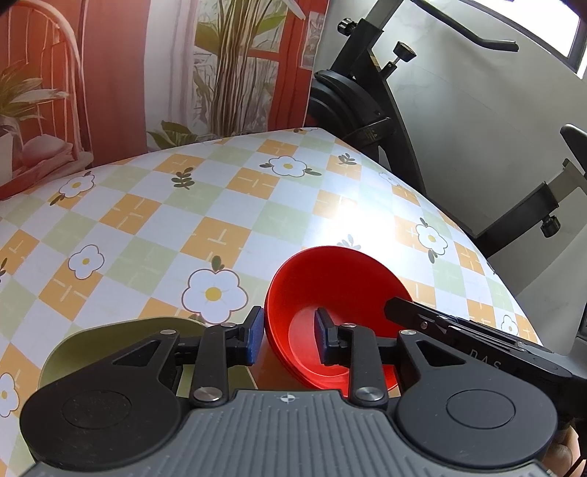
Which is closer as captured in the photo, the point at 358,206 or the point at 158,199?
the point at 158,199

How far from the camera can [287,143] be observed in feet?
1.489

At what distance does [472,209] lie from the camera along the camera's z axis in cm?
80.1

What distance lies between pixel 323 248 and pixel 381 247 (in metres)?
0.149

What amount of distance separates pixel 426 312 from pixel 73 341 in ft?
0.835

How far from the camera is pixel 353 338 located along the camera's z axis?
93 millimetres

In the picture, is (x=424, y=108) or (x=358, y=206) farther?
(x=424, y=108)

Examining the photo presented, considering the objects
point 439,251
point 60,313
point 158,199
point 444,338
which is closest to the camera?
point 444,338

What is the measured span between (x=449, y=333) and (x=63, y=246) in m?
0.362

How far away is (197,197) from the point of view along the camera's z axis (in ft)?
1.044

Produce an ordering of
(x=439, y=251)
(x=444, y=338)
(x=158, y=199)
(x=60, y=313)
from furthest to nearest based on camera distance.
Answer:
1. (x=439, y=251)
2. (x=158, y=199)
3. (x=60, y=313)
4. (x=444, y=338)

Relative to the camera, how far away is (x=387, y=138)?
644 millimetres

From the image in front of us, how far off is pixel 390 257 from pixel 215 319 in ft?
0.706

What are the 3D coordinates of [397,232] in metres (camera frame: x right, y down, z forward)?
(0.150, -0.021, 0.354)

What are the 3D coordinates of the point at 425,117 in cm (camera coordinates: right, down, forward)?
(47.5, -44.8, 78.3)

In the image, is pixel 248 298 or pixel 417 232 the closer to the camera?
pixel 248 298

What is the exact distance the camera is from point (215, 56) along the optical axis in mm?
425

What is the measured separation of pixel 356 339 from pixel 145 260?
225mm

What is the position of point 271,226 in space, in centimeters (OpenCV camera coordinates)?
(-1.8, -2.4, 31.0)

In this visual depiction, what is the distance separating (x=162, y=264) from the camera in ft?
0.809

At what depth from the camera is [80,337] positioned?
0.145 metres

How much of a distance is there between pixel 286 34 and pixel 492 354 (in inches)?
25.26

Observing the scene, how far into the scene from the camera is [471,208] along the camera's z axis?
80.2 cm
